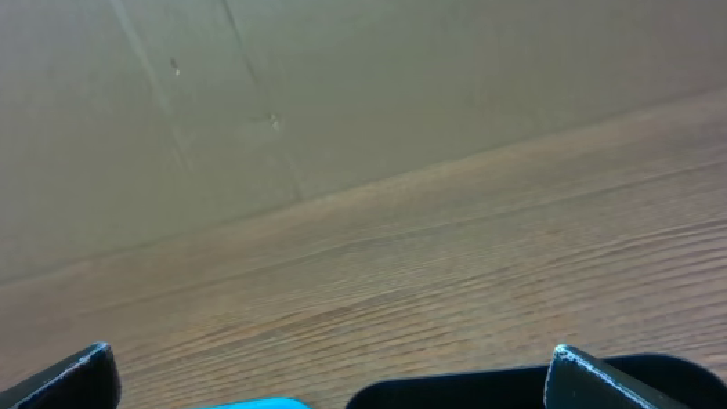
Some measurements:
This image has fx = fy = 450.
I want to know how far point (232,350) is from the camera. A rough figure will do. Don't use digits. forty-one centimetres
How far do you reckon point (514,127) is from point (68,46)? A rough figure will do. Don't use digits. sixty-one centimetres
Point (514,127) — depth? A rough figure will do. Don't use digits. sixty-one centimetres
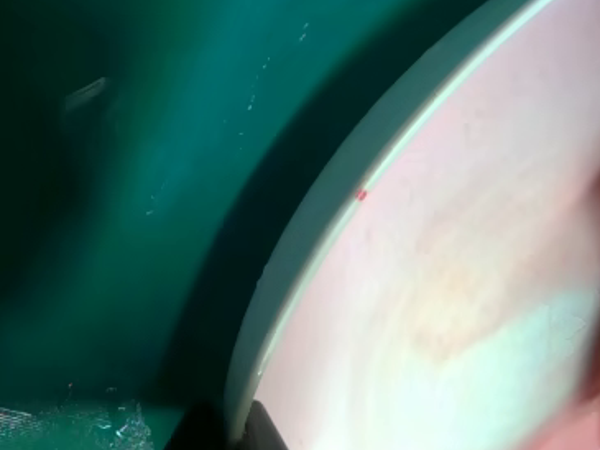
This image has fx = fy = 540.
I want to know how far point (171,50) is from the camera. A rough figure will do. Don't use digits. seven centimetres
How far do you reckon point (418,378) is from point (526,9)? A rough figure will do. Don't use digits. eight centimetres
Point (334,12) — depth? A rough figure will do. Don't use digits. eight centimetres
